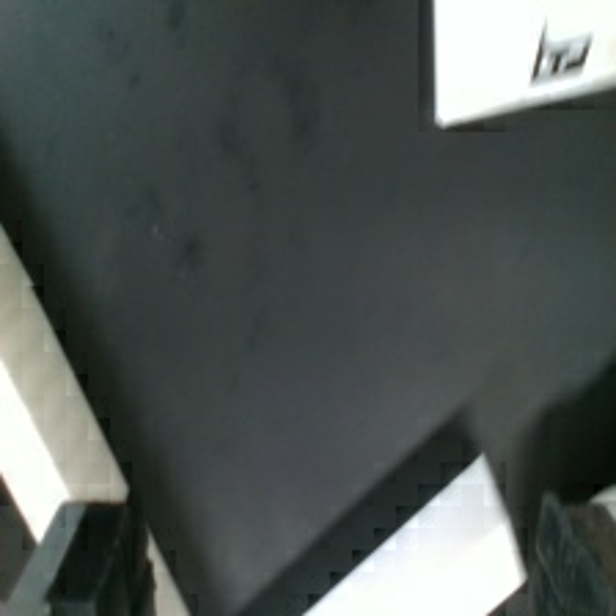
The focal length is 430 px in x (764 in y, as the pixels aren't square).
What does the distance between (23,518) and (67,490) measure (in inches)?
2.34

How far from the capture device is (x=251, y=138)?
18.2 centimetres

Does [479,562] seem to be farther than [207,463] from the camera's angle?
No

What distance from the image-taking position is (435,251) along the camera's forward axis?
19.2 cm

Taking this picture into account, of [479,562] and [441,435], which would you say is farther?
[441,435]

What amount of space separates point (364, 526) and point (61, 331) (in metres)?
0.151

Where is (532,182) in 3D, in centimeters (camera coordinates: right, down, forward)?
(9.4, -2.9, 18.7)

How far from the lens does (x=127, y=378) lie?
0.201 metres

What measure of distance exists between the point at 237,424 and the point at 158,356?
41 mm

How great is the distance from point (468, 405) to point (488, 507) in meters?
0.028

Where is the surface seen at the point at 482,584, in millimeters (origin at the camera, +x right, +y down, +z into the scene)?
(73, 68, 187)

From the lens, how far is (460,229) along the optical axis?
0.625 feet

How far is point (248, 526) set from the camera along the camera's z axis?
21.7 cm

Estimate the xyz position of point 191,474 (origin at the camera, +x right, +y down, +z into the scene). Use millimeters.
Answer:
(-59, 47, 211)

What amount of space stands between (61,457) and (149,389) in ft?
0.126

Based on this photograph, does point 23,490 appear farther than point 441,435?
No

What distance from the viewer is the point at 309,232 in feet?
0.623

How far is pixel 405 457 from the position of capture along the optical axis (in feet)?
0.691

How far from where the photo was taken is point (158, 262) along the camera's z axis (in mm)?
191

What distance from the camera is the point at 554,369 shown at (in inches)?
8.00

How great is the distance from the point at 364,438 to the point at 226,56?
0.115 meters
